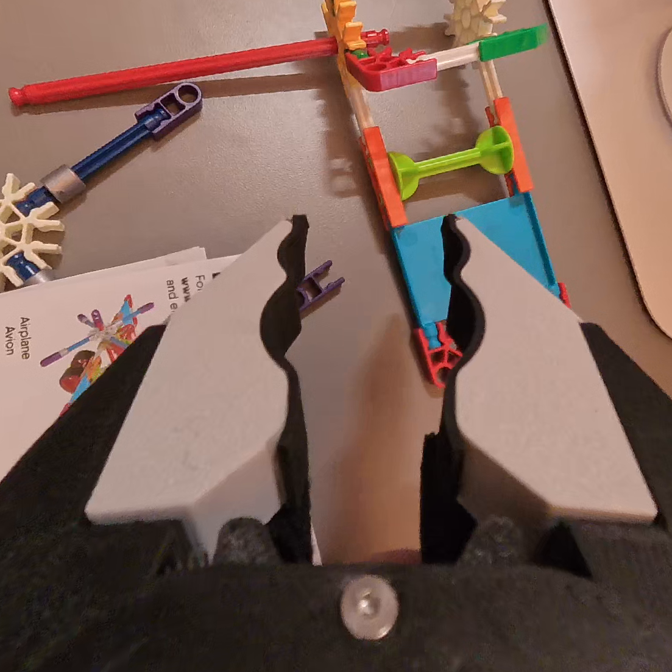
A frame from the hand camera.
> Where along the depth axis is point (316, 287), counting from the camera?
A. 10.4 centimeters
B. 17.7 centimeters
B
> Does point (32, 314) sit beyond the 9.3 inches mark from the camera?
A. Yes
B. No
B
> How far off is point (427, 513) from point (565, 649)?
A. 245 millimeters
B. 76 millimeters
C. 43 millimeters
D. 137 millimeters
D
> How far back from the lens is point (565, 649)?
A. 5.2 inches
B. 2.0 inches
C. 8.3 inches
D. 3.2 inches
B
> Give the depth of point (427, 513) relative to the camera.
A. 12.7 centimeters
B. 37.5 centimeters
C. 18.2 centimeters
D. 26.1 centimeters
C
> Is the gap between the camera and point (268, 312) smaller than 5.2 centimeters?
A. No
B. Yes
A
